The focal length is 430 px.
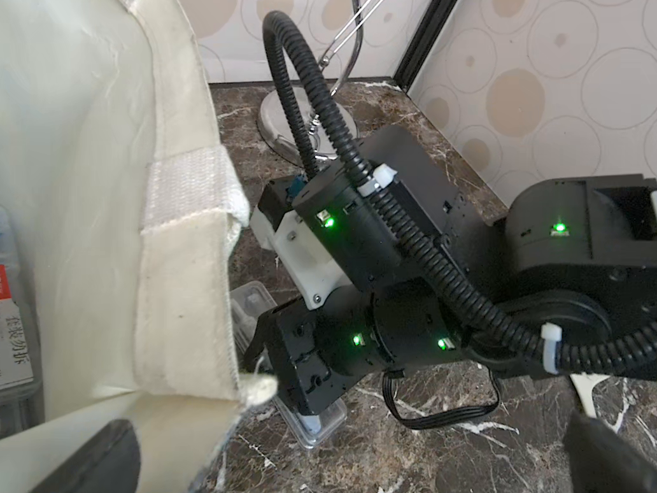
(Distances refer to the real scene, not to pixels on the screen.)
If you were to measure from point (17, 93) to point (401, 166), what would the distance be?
202mm

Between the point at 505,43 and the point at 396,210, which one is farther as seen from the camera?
the point at 505,43

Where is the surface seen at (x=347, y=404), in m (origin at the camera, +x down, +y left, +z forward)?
(0.127, -0.018, 0.388)

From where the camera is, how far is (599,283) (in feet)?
0.534

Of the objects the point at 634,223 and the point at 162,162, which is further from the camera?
the point at 634,223

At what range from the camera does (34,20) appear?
0.195 meters

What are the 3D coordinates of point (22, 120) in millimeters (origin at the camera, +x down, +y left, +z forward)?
(-64, 163, 233)

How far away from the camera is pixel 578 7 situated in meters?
0.568

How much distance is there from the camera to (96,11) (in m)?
0.172

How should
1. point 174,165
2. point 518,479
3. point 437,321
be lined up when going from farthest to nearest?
point 518,479 > point 437,321 > point 174,165

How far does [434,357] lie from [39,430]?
168 mm

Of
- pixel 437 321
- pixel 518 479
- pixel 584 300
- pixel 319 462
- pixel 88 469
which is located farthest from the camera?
pixel 518 479

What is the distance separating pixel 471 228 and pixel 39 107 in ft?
0.743

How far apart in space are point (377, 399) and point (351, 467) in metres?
0.060

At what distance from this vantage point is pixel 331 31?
0.660 metres

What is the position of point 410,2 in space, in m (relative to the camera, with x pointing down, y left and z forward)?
(-0.395, -0.142, 0.694)

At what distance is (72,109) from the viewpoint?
0.199 m

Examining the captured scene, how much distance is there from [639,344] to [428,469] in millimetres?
266

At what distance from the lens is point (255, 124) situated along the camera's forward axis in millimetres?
556

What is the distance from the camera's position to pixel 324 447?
36.1 cm

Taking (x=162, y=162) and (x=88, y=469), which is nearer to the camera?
(x=88, y=469)

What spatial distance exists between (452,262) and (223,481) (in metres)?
0.236

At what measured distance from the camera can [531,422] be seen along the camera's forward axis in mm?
443
